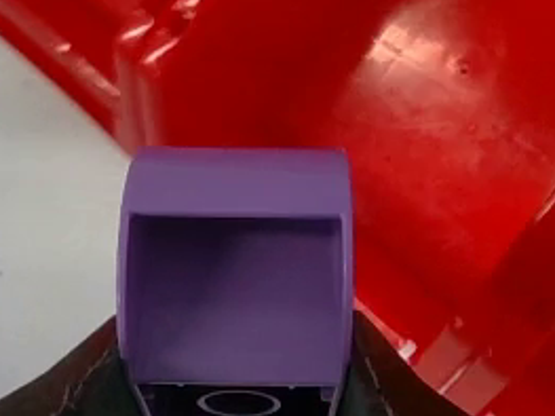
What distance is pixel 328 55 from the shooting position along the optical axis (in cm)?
28.9

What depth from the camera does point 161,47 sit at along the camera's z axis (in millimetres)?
230

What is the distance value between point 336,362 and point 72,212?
0.783ft

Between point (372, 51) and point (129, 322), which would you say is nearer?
point (129, 322)

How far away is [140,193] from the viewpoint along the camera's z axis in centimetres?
11.8

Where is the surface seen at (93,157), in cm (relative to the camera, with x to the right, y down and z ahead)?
(-7.4, -2.0, 33.3)

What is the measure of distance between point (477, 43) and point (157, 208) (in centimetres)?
18.5

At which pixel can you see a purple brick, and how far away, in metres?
(235,262), 0.120 metres

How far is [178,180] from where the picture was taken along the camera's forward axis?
4.71 inches

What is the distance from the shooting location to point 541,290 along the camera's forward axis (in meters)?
0.193

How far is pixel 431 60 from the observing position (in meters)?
0.278

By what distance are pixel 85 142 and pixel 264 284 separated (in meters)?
0.231

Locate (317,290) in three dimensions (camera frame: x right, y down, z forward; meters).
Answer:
(0.006, 0.012, 0.119)

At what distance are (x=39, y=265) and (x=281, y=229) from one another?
0.247 metres

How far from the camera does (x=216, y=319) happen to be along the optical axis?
12.0 cm

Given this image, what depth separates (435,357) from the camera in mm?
219

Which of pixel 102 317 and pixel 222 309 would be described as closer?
pixel 222 309

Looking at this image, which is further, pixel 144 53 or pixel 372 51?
pixel 372 51
